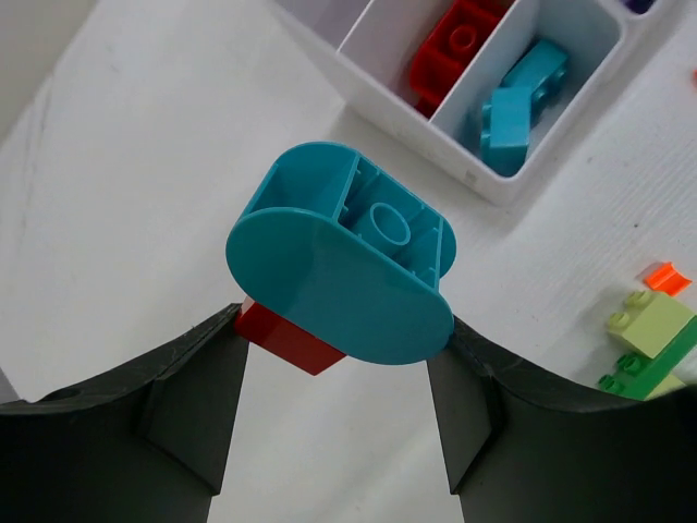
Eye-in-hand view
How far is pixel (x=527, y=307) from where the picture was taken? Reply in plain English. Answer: 271 millimetres, roughly.
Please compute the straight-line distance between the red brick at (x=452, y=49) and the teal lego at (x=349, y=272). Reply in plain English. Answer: Somewhere around 186 millimetres.
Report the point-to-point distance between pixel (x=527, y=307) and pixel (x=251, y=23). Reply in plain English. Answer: roughly 310 millimetres
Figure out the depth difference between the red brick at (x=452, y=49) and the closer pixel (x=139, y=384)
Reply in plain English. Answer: That's about 151 millimetres.
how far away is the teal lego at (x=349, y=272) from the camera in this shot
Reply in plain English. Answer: Approximately 101 millimetres.
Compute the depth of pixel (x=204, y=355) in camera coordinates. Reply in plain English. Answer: 105 millimetres.
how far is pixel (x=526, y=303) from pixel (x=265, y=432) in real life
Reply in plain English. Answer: Close to 210 millimetres.
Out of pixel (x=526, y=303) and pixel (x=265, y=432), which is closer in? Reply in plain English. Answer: That would be pixel (x=526, y=303).
